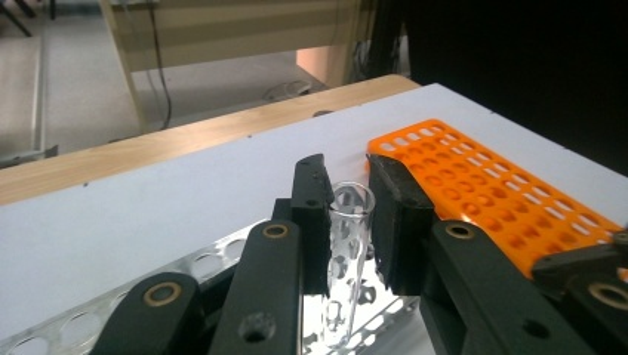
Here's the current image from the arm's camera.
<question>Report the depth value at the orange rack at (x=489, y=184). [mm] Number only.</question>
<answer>325</answer>
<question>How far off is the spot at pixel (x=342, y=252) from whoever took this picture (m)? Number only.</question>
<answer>0.102</answer>
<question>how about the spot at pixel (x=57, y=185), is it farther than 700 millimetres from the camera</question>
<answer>Nope</answer>
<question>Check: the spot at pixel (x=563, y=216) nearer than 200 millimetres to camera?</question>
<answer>Nope</answer>
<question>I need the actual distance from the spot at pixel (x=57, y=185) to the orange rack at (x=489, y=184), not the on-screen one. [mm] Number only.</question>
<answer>483</answer>
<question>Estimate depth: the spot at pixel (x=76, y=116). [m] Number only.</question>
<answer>1.707</answer>
